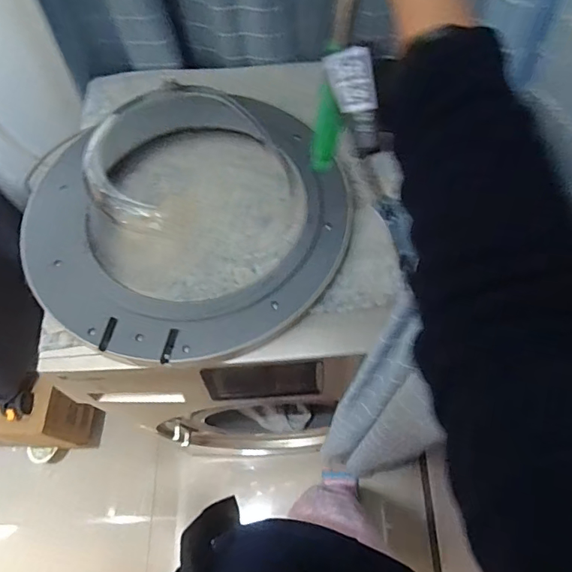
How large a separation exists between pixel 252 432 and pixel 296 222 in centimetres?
55.8

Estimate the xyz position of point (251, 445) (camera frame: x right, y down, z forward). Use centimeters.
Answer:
(-8.0, 36.6, 104.7)

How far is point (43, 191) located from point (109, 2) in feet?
1.075

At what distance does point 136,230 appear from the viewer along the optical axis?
65.6 centimetres

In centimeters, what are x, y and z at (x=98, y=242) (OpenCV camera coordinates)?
(-26.1, -6.1, 63.6)

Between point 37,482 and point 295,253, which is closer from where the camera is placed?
point 295,253

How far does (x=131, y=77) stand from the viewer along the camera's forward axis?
2.671 feet

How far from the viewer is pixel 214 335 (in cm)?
57.8

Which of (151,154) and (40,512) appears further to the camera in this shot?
(40,512)

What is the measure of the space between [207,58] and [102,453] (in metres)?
1.167

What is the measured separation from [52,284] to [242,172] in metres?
0.317

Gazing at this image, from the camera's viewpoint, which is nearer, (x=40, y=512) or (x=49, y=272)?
(x=49, y=272)

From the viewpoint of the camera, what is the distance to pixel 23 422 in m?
1.045

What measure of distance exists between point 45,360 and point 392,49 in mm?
554

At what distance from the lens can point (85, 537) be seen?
1.354 metres

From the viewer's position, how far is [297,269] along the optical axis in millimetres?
602

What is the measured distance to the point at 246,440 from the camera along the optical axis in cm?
103.9

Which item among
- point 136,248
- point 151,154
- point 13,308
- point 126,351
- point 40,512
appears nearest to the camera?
point 126,351

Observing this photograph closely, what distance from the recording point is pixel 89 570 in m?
1.325

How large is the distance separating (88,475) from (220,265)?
1081 mm

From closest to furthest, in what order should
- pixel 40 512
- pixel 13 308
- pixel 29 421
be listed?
1. pixel 13 308
2. pixel 29 421
3. pixel 40 512

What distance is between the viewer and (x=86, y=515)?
4.487 ft

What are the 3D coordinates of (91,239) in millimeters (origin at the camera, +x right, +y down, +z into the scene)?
(-271, -65, 635)
